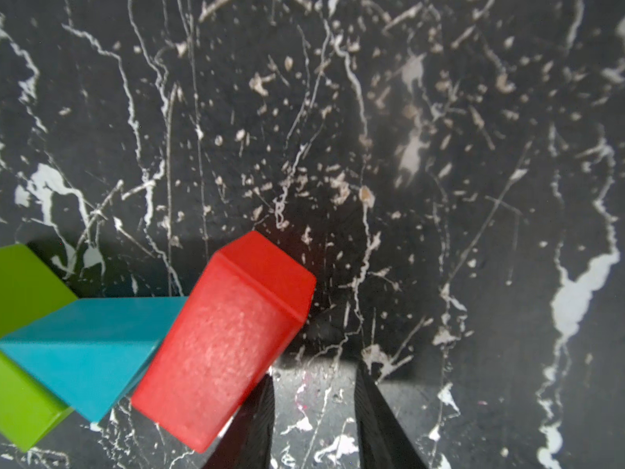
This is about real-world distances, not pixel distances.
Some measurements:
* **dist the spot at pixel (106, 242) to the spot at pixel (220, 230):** 4.8 cm
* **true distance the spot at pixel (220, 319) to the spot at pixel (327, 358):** 5.0 cm
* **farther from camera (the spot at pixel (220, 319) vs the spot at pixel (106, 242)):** the spot at pixel (106, 242)
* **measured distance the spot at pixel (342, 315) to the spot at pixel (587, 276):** 8.0 cm
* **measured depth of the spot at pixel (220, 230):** 9.7 cm
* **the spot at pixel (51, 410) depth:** 8.4 cm
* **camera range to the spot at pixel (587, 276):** 8.2 cm
